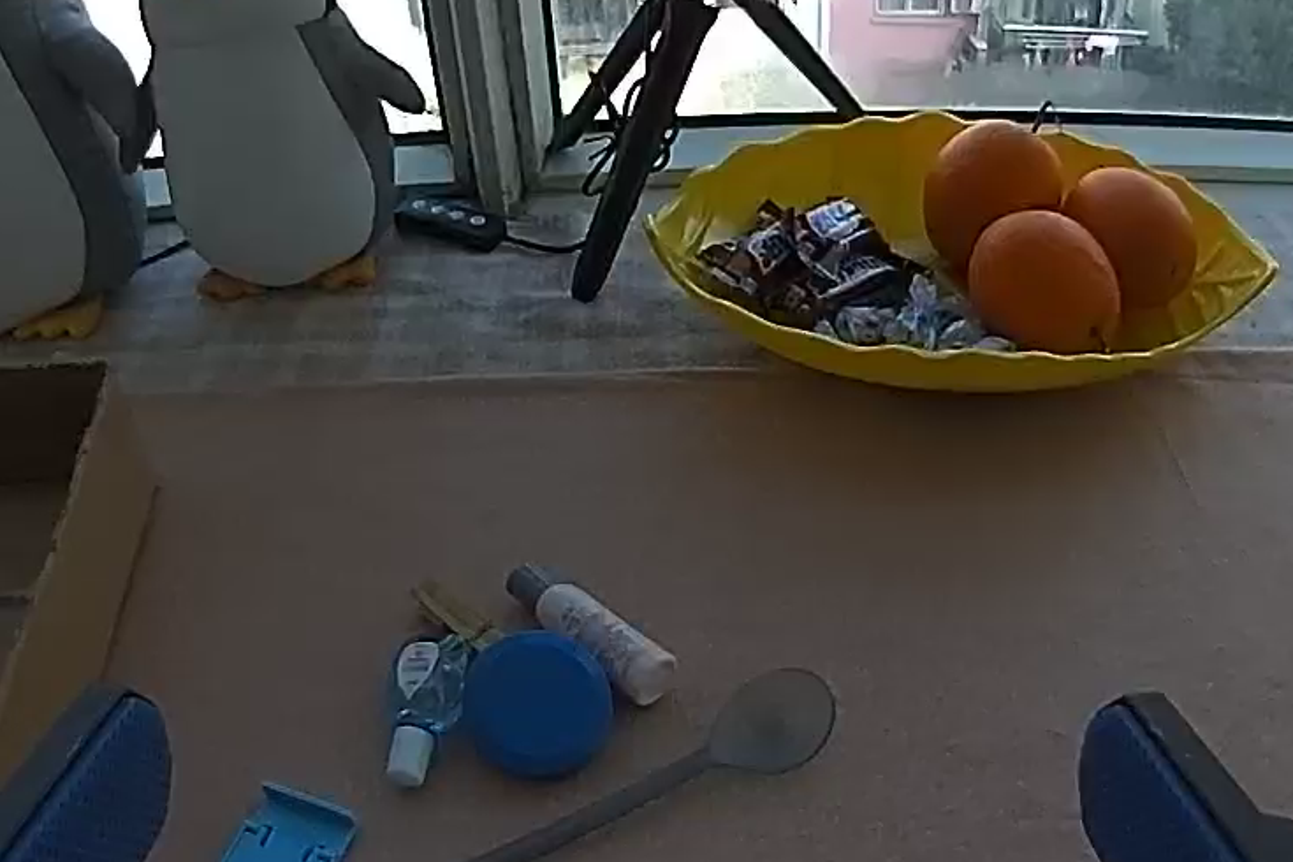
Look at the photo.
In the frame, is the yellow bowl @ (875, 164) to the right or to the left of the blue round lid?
right
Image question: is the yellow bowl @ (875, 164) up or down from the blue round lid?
up
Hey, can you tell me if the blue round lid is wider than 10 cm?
No
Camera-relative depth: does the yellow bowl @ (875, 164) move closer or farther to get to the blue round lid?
closer
